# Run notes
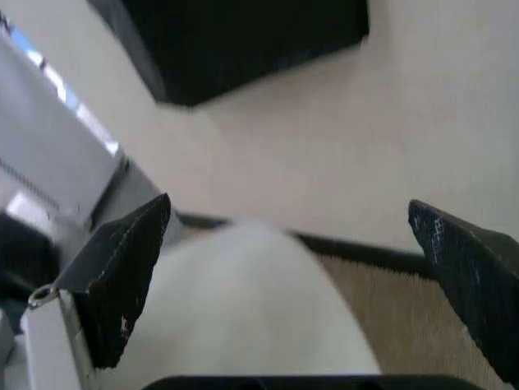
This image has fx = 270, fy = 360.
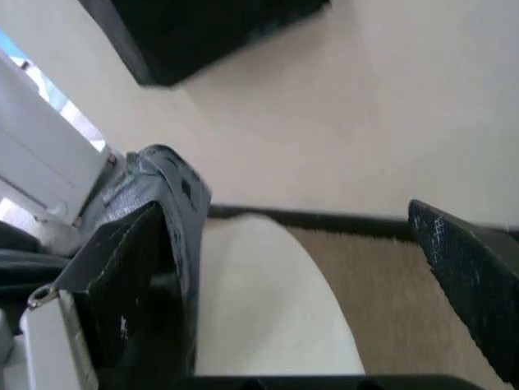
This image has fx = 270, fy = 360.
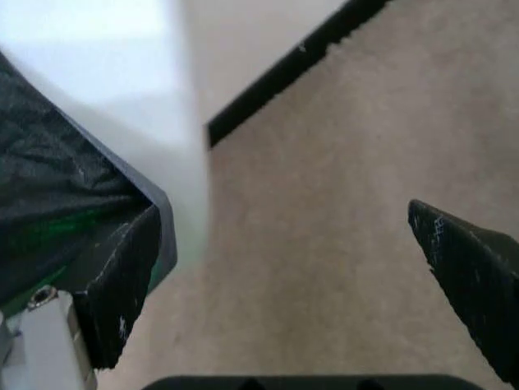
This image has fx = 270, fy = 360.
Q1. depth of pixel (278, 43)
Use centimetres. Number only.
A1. 51

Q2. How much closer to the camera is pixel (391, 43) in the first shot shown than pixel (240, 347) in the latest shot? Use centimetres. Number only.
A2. 20

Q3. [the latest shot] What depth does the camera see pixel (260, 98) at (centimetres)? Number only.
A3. 58

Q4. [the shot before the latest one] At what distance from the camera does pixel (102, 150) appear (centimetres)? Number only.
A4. 129

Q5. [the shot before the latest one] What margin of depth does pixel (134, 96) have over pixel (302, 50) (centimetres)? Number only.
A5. 21

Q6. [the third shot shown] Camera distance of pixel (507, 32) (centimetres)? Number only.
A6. 37

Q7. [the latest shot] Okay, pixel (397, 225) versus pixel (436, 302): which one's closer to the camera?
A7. pixel (436, 302)

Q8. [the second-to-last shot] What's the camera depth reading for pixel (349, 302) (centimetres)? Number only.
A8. 54

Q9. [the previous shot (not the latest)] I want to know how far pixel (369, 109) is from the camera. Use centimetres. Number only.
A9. 36

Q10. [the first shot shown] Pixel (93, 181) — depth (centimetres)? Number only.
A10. 121

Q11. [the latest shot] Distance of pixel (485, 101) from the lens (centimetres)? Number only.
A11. 36

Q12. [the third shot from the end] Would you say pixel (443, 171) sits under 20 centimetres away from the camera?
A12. no

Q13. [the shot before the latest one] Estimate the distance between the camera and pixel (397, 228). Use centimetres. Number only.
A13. 52

